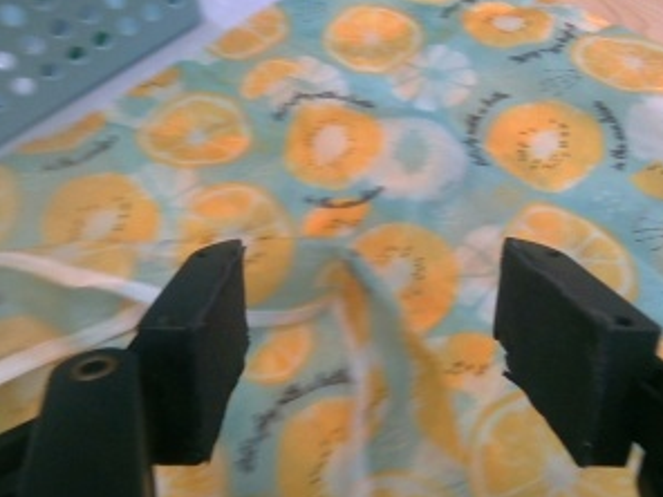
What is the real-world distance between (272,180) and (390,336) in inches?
3.49

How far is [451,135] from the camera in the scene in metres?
0.22

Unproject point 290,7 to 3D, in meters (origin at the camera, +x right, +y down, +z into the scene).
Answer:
(-0.023, -0.135, 0.271)

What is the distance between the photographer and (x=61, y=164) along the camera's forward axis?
22.9 centimetres

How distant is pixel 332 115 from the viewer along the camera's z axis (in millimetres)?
232

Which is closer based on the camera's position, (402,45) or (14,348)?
(14,348)

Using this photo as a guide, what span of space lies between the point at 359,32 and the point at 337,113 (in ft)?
0.19

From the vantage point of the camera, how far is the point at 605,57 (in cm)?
23.4

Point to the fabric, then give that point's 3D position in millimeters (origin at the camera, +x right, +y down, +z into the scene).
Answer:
[390, 148], at (27, -45, 222)

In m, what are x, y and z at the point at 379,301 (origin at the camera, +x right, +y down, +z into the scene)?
(0.019, 0.020, 0.189)

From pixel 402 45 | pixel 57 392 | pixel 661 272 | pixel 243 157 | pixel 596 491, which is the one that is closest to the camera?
pixel 57 392

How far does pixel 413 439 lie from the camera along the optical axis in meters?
0.17

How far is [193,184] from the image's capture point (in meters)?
0.22

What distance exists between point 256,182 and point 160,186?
44 millimetres

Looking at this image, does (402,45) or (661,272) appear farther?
(402,45)

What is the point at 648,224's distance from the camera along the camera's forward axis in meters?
0.19

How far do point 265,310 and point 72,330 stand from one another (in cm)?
7.8

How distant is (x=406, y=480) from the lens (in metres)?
0.16
